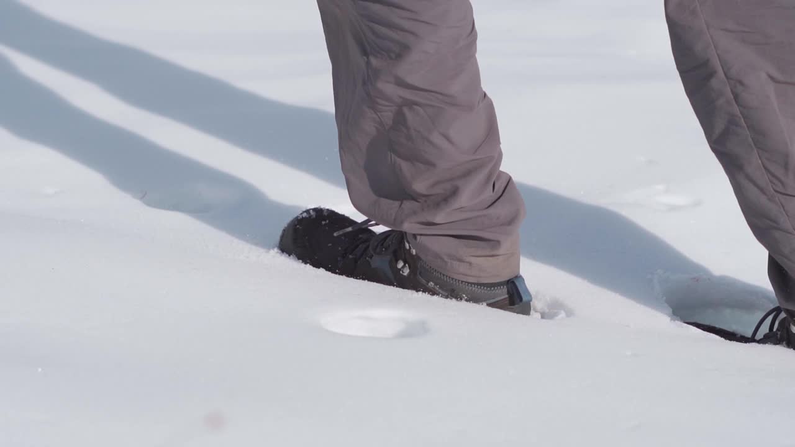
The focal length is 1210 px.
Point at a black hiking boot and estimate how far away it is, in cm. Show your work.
Pixel: (386, 260)
Edges: (284, 229), (530, 305)
Apparent size = sqrt((530 - 284)^2 + (305 - 229)^2) = 257 px
Real size: about 28.0 cm
Distance = focal length * real size / apparent size = 1210 * 28.0 / 257 = 131.8 cm
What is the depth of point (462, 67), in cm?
117.5
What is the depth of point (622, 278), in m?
1.35
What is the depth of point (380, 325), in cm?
109.8
